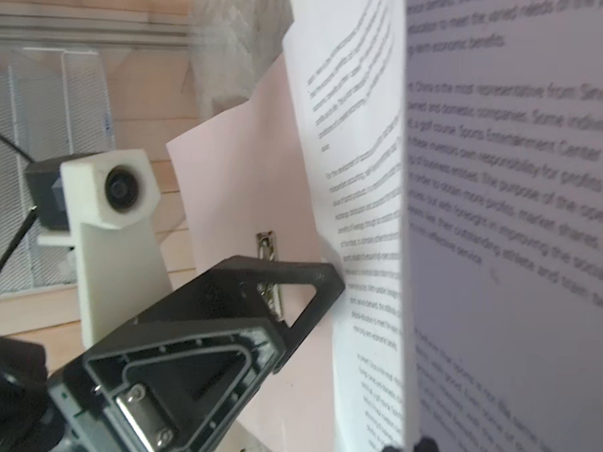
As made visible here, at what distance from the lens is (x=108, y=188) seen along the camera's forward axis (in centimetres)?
22.6

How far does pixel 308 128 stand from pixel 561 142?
159mm

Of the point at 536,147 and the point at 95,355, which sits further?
the point at 95,355

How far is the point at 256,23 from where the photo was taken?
0.34 m

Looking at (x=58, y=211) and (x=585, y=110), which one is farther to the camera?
(x=58, y=211)

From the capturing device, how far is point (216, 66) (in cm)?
55.7

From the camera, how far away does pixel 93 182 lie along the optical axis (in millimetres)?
217

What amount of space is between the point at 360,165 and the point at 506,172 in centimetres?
8.5

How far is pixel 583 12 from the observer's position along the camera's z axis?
0.08 meters

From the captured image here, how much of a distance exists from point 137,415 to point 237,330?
0.06m

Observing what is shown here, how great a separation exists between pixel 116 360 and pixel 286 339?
69 mm

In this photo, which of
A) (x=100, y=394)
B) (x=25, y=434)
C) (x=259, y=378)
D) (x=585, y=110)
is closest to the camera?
(x=585, y=110)

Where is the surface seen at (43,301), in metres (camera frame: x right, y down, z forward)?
(-0.400, 0.112, 0.838)

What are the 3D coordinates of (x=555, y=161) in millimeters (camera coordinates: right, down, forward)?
(56, -13, 90)

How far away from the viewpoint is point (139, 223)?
24.3 cm

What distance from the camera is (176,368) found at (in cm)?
20.5

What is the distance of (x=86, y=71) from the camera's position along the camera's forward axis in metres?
0.75

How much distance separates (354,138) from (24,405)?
0.669ft

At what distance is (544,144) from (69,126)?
768 millimetres

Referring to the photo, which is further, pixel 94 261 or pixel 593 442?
pixel 94 261

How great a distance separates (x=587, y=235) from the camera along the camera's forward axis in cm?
8.4

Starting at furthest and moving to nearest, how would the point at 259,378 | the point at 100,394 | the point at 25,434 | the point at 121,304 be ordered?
the point at 25,434 > the point at 121,304 > the point at 100,394 > the point at 259,378

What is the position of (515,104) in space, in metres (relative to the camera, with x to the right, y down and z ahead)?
(0.051, -0.027, 0.099)
